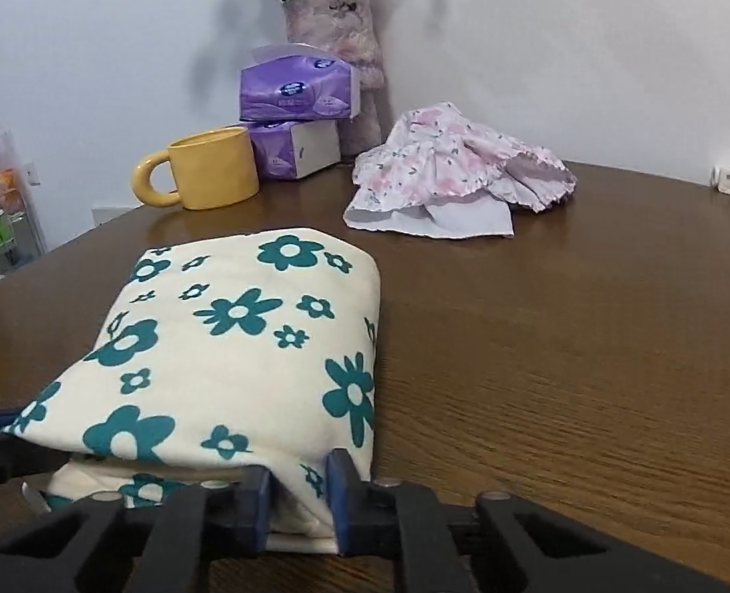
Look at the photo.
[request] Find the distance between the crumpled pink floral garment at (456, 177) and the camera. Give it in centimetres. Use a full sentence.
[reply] The crumpled pink floral garment at (456, 177) is at a depth of 43.2 centimetres.
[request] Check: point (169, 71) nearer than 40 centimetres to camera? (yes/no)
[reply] No.
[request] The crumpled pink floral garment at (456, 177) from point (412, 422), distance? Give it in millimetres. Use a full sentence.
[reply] The 3D distance between the crumpled pink floral garment at (456, 177) and point (412, 422) comes to 279 millimetres.
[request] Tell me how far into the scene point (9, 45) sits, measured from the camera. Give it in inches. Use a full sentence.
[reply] Point (9, 45) has a depth from the camera of 46.5 inches.
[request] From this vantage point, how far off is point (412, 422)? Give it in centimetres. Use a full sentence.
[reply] Point (412, 422) sits 21.2 centimetres from the camera.
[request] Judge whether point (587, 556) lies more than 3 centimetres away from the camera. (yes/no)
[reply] Yes.
